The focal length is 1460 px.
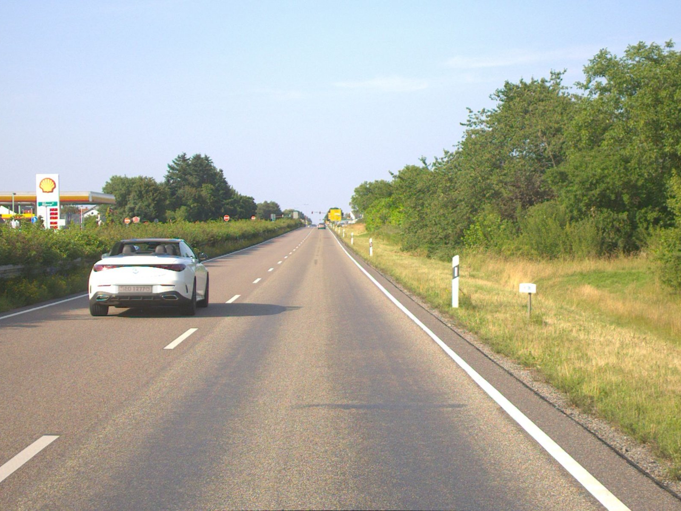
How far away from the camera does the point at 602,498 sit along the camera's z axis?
27.5 feet

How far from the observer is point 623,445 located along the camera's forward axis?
1107 centimetres

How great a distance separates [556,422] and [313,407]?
2.18 metres

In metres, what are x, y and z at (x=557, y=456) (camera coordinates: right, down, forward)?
(1.47, 1.36, 9.93)

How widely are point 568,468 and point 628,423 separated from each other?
2.55 m

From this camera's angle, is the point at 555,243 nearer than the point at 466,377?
No

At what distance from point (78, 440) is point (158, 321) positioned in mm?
13689

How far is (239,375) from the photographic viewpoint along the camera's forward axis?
51.0 feet

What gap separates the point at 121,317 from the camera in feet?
84.0

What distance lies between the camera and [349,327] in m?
23.1

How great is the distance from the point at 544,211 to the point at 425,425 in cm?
6235

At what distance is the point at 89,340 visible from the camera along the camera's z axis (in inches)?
790

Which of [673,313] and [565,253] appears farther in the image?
[565,253]

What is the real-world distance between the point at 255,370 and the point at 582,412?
167 inches

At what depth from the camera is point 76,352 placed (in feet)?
60.0

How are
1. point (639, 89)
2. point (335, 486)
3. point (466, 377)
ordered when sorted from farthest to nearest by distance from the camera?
point (639, 89) > point (466, 377) > point (335, 486)

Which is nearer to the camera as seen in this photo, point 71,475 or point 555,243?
point 71,475

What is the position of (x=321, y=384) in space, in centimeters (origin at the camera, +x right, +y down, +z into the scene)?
(-19, 128, 1455)

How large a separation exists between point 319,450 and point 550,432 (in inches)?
75.9

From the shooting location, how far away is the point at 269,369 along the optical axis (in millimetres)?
16069

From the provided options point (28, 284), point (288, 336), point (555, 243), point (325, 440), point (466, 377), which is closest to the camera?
point (325, 440)

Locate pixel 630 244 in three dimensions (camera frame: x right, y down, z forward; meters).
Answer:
(13.48, -0.52, 67.82)

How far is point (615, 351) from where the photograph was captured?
1887 centimetres
